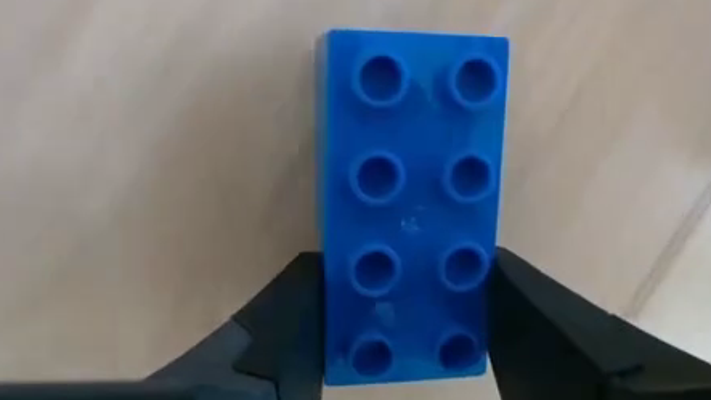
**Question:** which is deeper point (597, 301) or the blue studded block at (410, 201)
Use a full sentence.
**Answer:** Given point (597, 301) and the blue studded block at (410, 201), the farther one from the lens is point (597, 301).

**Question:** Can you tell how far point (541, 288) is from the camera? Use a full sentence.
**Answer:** In this image, the depth of point (541, 288) is roughly 8.4cm.

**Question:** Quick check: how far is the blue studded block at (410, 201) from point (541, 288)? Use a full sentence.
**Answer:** The distance from the blue studded block at (410, 201) to point (541, 288) is 2.6cm.

